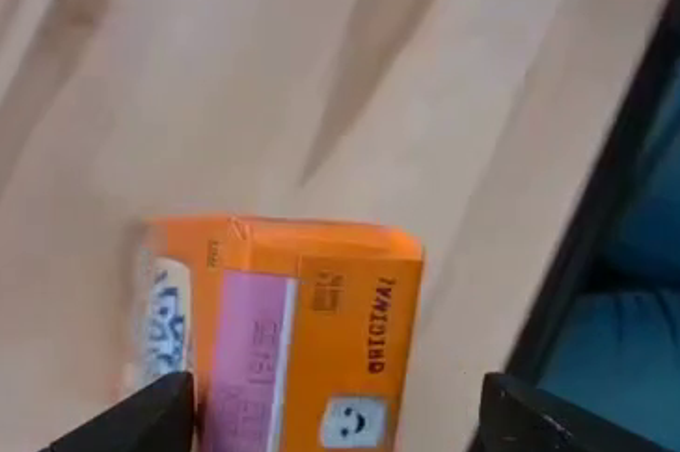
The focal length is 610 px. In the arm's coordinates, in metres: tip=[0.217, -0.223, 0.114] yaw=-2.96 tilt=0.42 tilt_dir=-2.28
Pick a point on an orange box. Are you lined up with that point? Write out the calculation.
Orange box: at (276, 300)
Going straight down, the gripper lands at: (346, 402)
Gap right in the image ≈ -0.015 m
Gap up in the image ≈ 0.020 m
Image right, in the arm's axes = (cos(yaw), sin(yaw)) = (cos(-2.96), sin(-2.96)) = (-0.984, -0.181)
Image up, in the arm's axes = (-sin(yaw), cos(yaw)) = (0.181, -0.984)
Move = gap right * image right + gap up * image up = -0.015 * (-0.984, -0.181) + 0.020 * (0.181, -0.984) = (0.018, -0.017) m
New position = tip + move = (0.217, -0.223) + (0.018, -0.017) = (0.235, -0.240) m
Length of the move = sqrt(0.018^2 + (-0.017)^2) = 0.025 m
Lined up (within 0.02 m)? 0.025 >= 0.02, so no
